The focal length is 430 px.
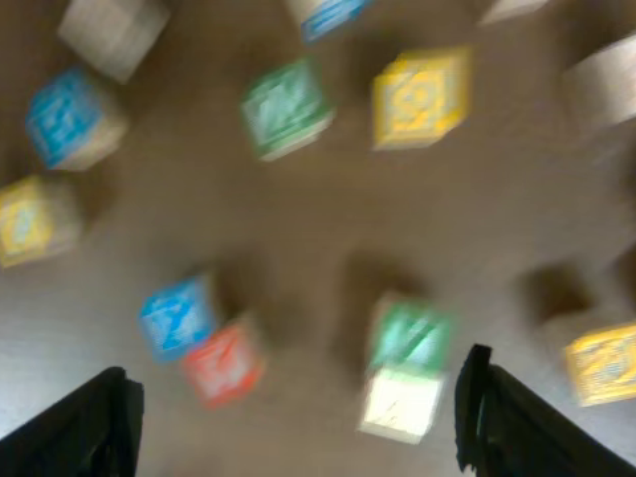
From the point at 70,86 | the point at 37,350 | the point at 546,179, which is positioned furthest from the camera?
the point at 37,350

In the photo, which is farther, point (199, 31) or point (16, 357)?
point (16, 357)

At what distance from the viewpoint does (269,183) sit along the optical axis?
0.24 m

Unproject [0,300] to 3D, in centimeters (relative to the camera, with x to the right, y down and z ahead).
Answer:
(-20.3, 3.9, 25.4)

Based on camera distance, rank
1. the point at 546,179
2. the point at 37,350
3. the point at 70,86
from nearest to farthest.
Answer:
the point at 70,86
the point at 546,179
the point at 37,350

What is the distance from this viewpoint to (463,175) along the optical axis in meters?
0.23

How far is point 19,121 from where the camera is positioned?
9.50 inches

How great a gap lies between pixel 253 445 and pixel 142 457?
73 millimetres

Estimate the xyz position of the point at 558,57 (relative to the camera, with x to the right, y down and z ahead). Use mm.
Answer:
(118, -89, 223)

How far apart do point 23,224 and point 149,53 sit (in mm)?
118

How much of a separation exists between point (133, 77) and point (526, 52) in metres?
0.21

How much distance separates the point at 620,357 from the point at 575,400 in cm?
4.1

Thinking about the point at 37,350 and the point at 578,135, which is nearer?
the point at 578,135

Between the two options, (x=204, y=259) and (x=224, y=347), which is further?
(x=204, y=259)

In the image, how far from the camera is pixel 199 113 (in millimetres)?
235

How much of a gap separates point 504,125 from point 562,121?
28 mm

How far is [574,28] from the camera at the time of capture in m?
0.22

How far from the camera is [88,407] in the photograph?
6.9 centimetres

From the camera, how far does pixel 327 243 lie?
23.9 cm

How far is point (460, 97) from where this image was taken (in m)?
0.23

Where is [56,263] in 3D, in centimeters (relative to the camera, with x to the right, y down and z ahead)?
(-16.1, 1.5, 25.0)

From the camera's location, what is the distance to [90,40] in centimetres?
23.2

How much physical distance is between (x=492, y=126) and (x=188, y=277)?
0.601 ft
